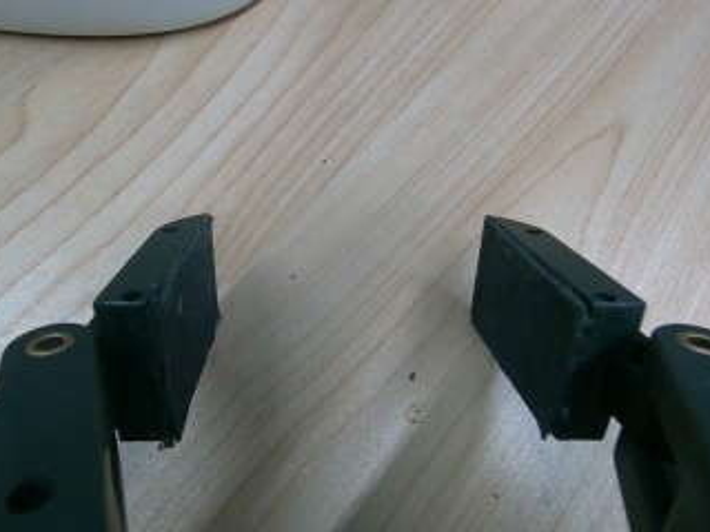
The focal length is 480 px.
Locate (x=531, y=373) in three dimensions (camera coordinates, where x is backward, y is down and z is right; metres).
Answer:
(-0.080, 0.017, 0.028)

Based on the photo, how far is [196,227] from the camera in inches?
3.42

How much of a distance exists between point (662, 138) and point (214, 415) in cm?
13.6

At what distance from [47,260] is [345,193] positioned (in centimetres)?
7.2

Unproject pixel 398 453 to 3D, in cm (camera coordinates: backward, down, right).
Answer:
(-9.5, 3.7, 0.8)

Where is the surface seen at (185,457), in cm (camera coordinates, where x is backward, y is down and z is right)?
(-9.0, 3.7, -3.3)

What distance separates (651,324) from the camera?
11.2cm

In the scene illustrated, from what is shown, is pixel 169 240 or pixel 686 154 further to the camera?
pixel 686 154

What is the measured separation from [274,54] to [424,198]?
0.064 metres

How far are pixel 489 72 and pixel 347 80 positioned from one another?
0.042m

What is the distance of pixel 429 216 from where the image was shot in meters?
0.120

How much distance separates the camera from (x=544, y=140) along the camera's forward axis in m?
0.133

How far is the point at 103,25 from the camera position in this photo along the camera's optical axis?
0.132 m

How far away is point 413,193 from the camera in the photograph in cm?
12.2

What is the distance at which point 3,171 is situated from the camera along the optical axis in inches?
4.48

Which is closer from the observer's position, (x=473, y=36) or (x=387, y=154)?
(x=387, y=154)

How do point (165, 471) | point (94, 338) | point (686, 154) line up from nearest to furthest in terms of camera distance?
point (94, 338) < point (165, 471) < point (686, 154)

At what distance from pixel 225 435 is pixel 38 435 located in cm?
4.7

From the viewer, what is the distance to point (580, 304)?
0.069 meters

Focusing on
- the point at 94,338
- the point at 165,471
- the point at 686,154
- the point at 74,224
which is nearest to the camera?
the point at 94,338

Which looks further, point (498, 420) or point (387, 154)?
point (387, 154)

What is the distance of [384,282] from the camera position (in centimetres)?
11.1

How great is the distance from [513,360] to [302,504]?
47 millimetres
